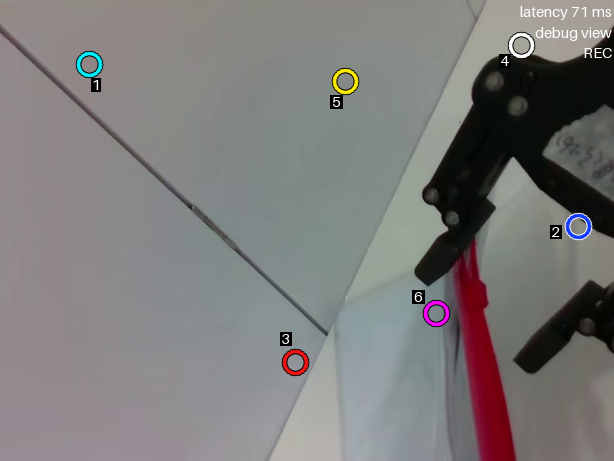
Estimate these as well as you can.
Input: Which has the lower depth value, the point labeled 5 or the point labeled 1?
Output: the point labeled 1
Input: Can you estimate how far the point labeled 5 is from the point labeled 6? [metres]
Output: around 0.207 meters
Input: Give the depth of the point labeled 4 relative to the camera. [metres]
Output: around 0.572 meters
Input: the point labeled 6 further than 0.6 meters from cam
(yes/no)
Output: no
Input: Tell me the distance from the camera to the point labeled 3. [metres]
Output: around 0.444 meters
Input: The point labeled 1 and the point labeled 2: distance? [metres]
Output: around 0.319 meters
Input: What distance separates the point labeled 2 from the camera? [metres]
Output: around 0.386 meters
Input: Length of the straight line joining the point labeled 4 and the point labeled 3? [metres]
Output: around 0.377 meters
